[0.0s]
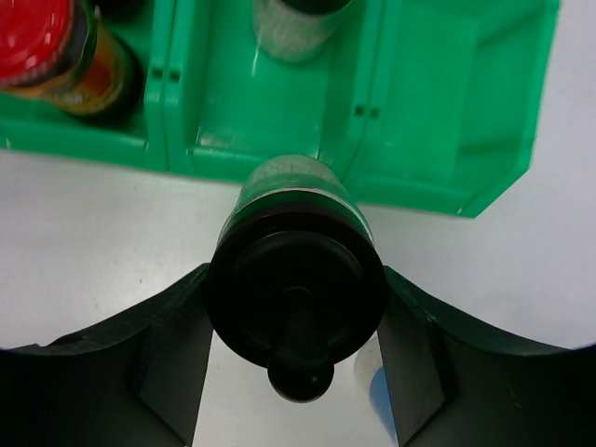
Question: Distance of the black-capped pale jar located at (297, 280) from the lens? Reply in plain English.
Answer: That's 4.3in.

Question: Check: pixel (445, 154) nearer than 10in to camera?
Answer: Nope

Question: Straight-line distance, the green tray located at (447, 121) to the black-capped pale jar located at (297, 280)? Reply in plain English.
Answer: They're about 10.4in apart.

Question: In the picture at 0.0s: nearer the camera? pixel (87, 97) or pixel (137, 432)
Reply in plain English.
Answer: Pixel (137, 432), by the look of it.

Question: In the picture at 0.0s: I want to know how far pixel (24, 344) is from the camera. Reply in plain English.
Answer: Roughly 11.2in from the viewpoint.

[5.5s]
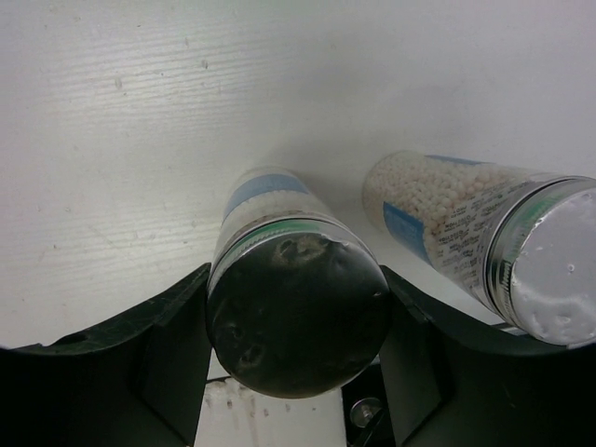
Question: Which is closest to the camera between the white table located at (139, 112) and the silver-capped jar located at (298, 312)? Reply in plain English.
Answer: Looks like the silver-capped jar.

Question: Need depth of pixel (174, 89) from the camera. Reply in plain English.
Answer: Around 8.8in.

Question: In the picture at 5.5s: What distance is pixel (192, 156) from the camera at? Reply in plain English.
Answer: That's 9.3in.

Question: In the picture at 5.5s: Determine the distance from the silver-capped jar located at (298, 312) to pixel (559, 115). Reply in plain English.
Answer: Somewhere around 10.4in.

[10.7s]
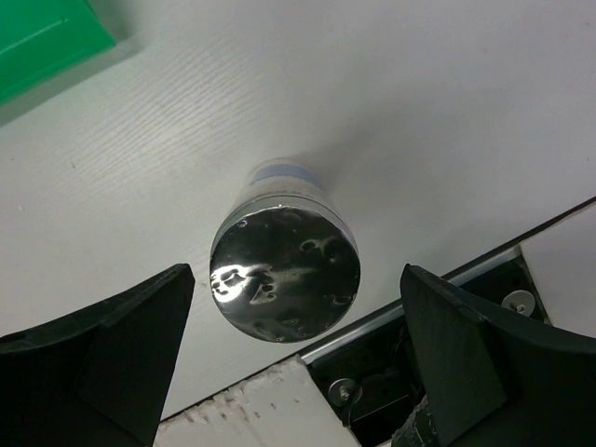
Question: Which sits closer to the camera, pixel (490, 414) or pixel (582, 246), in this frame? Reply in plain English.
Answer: Going with pixel (490, 414).

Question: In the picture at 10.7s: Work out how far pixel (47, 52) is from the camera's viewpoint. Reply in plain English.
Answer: 8.3in from the camera.

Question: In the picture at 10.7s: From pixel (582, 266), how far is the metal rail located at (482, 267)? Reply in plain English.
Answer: That's roughly 3.4in.

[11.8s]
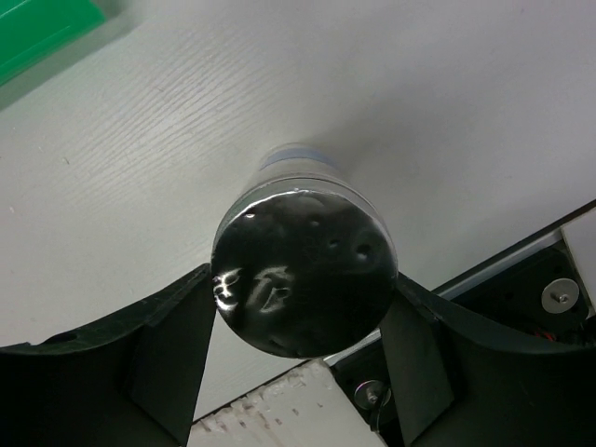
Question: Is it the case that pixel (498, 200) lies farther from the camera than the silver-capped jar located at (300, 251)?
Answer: Yep

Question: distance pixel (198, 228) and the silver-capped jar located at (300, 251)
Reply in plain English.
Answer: They're about 6.6in apart.

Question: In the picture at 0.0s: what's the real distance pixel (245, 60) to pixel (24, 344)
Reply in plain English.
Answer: I get 11.1in.

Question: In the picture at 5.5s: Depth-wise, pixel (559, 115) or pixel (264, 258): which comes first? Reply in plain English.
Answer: Pixel (264, 258), by the look of it.

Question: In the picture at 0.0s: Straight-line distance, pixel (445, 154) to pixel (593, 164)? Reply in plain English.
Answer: Approximately 6.0in.

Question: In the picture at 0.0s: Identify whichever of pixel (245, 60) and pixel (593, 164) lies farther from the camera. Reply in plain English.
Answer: Pixel (593, 164) is further away.

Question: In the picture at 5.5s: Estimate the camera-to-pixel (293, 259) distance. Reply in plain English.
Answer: It's about 4.2in away.

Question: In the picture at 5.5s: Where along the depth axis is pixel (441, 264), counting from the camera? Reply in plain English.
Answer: About 6.3in.

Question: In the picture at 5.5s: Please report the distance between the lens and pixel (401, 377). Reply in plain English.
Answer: Roughly 4.1in from the viewpoint.

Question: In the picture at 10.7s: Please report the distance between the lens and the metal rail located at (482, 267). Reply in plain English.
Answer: About 11.8in from the camera.

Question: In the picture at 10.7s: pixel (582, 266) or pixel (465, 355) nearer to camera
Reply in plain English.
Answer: Pixel (465, 355) sits closer.

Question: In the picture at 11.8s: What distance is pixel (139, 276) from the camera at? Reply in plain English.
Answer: About 10.5in.

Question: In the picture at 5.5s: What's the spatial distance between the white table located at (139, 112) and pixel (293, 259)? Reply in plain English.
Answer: Around 6.7in, point to point.

